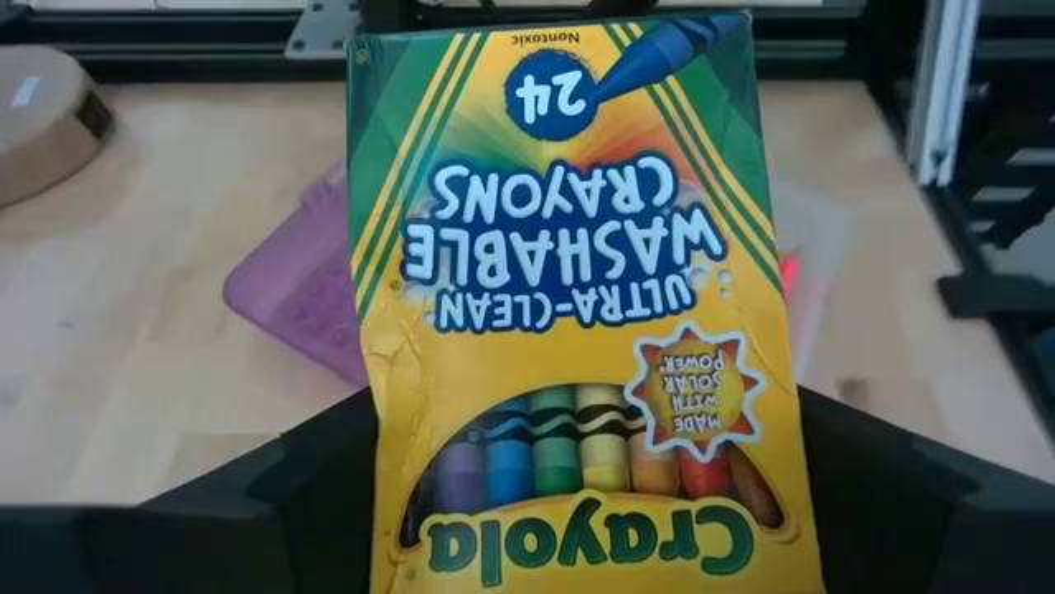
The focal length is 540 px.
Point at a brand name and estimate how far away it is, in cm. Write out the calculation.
Pixel: (529, 543)
Endpoints: (429, 547), (752, 531)
Apparent size = sqrt((752 - 429)**2 + (547 - 531)**2) = 323 px
True size ~ 4.8 cm
Distance = focal length * true size / apparent size = 540 * 4.8 / 323 = 8.0 cm
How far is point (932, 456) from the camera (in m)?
0.07
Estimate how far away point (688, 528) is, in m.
0.08
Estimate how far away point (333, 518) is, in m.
0.07
